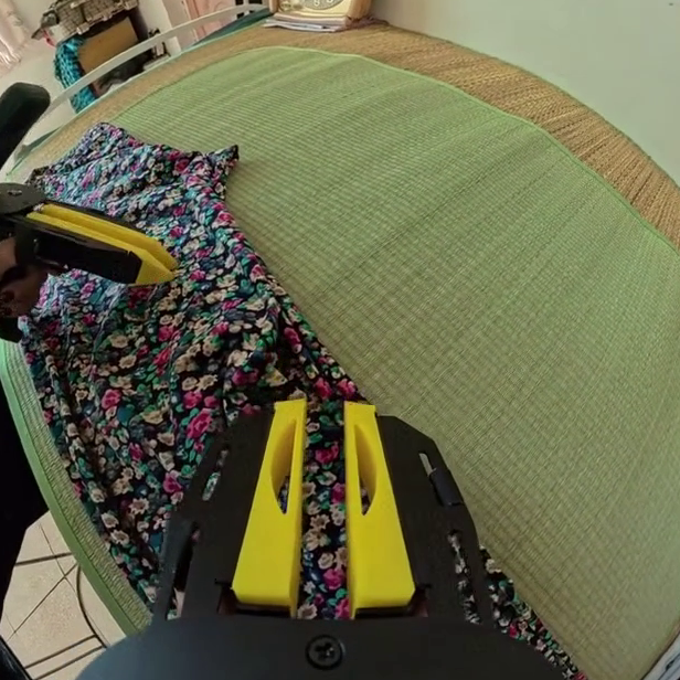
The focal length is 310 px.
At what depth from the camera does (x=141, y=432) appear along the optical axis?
0.189m

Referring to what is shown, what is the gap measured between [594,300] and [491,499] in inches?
8.86

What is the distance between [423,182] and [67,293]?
1.278ft

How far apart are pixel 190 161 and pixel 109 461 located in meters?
0.339

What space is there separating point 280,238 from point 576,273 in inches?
11.58

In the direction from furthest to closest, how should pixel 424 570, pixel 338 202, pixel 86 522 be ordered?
1. pixel 338 202
2. pixel 86 522
3. pixel 424 570

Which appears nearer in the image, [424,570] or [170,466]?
[424,570]

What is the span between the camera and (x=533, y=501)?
18.3cm

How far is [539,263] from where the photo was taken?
10.63 inches

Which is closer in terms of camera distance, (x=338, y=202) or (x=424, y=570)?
(x=424, y=570)

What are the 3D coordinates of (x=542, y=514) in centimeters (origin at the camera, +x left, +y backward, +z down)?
(-15.7, -17.9, 12.2)

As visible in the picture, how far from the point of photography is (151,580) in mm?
139

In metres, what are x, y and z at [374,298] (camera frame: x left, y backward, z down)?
(-0.028, -0.255, -0.034)

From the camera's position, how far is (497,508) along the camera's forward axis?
18.3cm

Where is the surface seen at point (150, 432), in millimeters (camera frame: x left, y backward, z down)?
(138, -192, 61)

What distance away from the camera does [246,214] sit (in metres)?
0.303

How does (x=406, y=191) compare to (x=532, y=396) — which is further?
(x=406, y=191)

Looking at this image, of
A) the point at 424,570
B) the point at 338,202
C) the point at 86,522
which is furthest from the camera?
the point at 338,202

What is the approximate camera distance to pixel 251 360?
0.199 metres

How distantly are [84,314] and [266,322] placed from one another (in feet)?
0.668

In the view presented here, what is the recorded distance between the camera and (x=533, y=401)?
216 mm

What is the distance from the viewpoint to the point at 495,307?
0.250 m

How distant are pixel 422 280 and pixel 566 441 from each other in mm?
178
